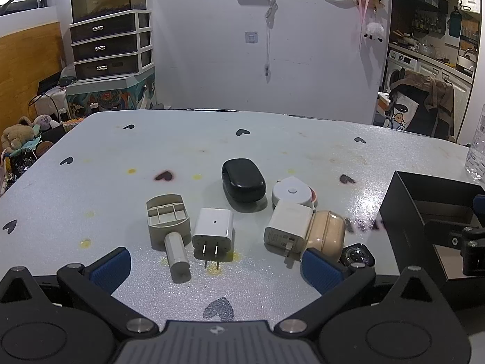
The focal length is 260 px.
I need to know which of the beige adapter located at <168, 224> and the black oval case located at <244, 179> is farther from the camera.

The black oval case.

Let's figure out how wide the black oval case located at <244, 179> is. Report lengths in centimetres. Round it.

5 centimetres.

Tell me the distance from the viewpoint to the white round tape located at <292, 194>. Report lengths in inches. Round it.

12 inches.

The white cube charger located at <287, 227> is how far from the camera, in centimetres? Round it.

27 centimetres.

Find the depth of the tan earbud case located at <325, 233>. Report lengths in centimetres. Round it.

24 centimetres.

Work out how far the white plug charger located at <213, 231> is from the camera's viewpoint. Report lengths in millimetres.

269 millimetres.

